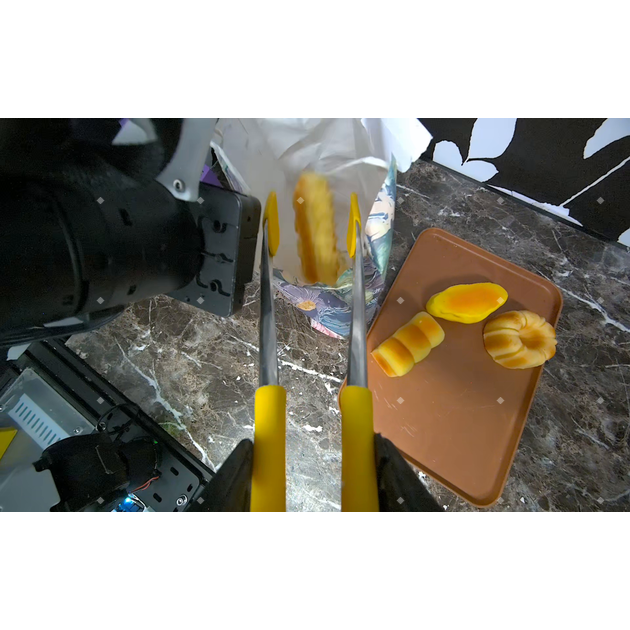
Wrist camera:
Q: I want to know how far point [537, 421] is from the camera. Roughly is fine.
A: 35 cm
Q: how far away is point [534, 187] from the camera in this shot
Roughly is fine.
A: 44 cm
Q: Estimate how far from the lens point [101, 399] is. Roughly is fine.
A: 39 cm
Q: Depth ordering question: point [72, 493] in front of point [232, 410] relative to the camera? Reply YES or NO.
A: YES
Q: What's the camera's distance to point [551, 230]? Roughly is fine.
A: 43 cm
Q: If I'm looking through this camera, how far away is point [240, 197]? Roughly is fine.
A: 11 cm
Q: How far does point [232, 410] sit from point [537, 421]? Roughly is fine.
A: 50 cm
